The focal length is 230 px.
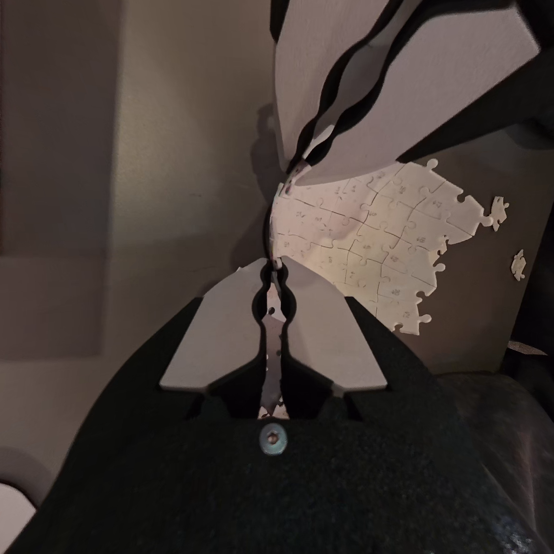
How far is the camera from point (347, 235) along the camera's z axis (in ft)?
0.610

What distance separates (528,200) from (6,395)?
52.9 cm

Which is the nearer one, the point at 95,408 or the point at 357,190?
the point at 95,408

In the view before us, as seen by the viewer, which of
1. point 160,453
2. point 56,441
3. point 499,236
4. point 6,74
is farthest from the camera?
point 499,236

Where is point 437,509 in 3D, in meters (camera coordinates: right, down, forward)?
(0.028, 0.040, 0.040)

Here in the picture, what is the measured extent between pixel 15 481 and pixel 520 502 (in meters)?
0.341

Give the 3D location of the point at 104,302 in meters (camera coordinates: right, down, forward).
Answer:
(-0.107, 0.016, 0.145)

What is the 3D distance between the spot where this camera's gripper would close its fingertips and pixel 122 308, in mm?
102

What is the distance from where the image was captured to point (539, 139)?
0.280 m

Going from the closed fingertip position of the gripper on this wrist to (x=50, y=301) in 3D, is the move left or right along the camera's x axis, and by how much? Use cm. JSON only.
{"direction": "left", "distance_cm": 12.9}

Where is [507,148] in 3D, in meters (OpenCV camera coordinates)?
(0.260, -0.145, 0.262)

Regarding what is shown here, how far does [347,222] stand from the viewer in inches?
7.17

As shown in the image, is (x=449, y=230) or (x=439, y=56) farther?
(x=449, y=230)

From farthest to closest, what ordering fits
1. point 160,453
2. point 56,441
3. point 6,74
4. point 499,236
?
1. point 499,236
2. point 56,441
3. point 6,74
4. point 160,453

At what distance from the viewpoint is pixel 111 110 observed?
0.424ft

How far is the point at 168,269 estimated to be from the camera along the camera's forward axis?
155mm

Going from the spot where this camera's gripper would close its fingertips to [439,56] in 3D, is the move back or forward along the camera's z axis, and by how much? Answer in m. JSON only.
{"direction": "back", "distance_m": 0.080}

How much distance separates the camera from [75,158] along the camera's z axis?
0.417 feet

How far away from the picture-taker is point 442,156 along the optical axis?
8.96 inches

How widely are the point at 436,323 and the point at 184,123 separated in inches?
12.32

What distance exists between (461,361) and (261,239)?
0.315m

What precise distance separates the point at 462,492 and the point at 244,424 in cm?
4.4

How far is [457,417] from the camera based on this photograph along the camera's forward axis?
2.22 inches

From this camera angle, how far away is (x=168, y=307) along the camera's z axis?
159 millimetres

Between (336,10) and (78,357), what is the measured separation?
20.4 centimetres

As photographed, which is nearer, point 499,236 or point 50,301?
point 50,301

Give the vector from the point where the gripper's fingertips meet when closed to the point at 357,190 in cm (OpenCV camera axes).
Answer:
(5.9, -5.3, 2.4)
